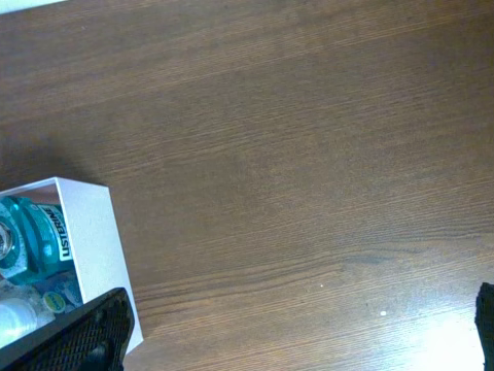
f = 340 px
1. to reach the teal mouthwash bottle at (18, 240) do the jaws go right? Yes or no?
no
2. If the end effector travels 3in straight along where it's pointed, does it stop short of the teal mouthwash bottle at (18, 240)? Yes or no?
yes
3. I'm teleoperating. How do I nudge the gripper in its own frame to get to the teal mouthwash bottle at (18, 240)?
9.1in left, 3.4in down and 6.3in forward
